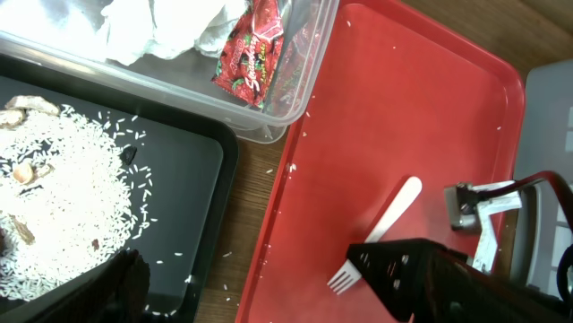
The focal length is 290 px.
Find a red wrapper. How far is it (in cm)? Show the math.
Pixel: (252, 50)
Endpoints: (227, 40), (277, 58)
Apparent size = √((277 - 227)² + (58 - 40)²) = 53 px
True size ≈ 5.0 cm
Depth = focal length · true size / apparent size = 290 · 5.0 / 53 = 27.4 cm
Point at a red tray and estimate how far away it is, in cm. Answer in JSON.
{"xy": [414, 110], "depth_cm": 34.4}
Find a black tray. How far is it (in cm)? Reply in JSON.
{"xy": [190, 151], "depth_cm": 26.7}
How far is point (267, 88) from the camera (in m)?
0.280
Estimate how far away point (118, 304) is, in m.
0.082
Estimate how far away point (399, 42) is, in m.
0.341
